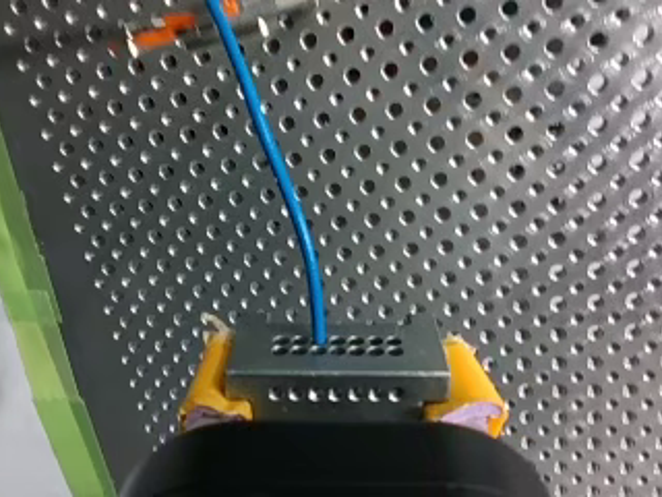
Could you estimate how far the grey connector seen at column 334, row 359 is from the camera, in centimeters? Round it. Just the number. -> 11
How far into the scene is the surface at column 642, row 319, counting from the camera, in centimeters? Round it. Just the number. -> 35
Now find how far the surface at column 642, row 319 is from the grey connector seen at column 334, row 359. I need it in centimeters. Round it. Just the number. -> 30
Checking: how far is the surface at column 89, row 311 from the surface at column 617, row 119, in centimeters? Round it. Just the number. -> 35
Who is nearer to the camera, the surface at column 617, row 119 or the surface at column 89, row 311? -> surface at column 617, row 119
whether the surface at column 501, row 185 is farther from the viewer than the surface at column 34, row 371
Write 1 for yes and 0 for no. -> 0
